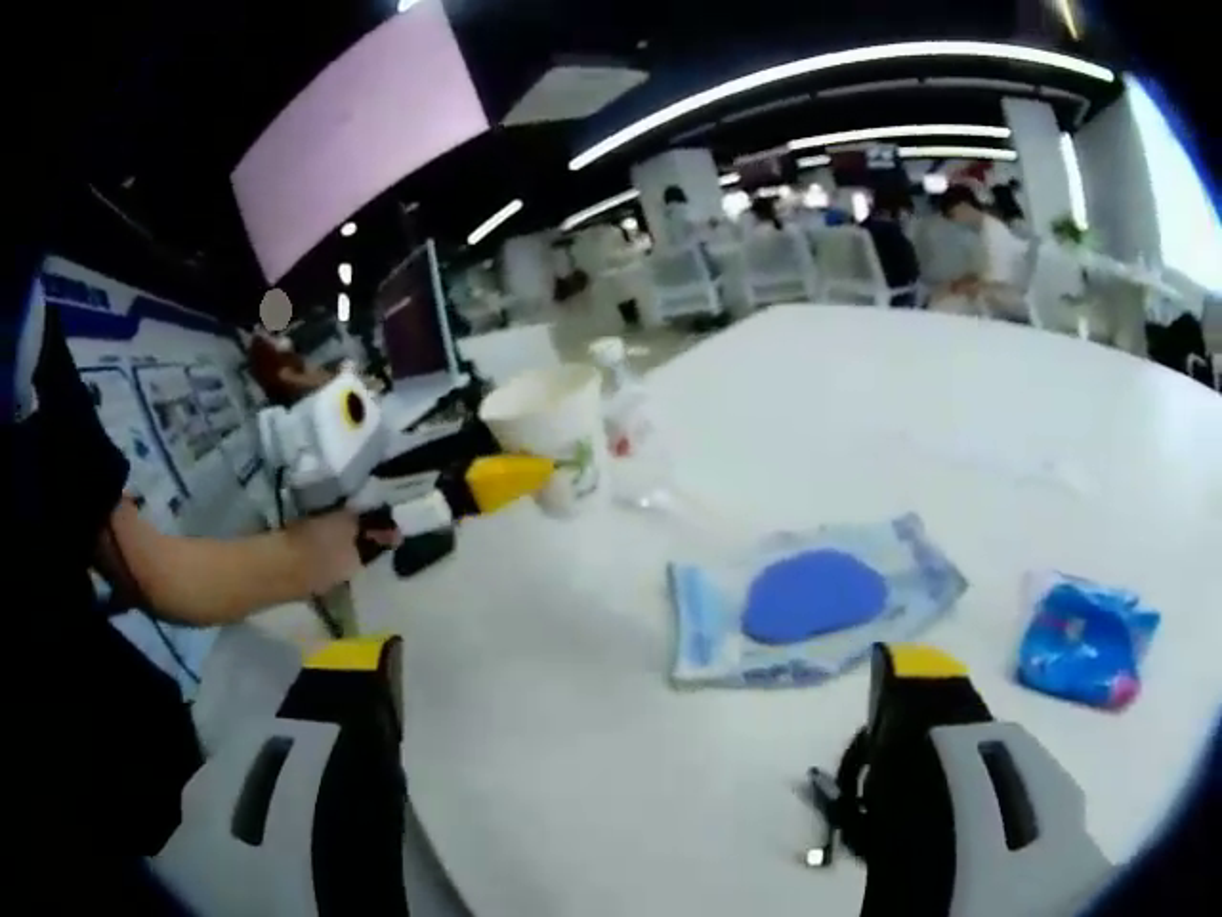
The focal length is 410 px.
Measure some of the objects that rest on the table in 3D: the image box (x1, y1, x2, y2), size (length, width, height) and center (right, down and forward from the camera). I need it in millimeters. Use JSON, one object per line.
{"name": "blue wet wipes pack", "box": [668, 514, 966, 686], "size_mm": [212, 118, 23], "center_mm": [146, 98, 250]}

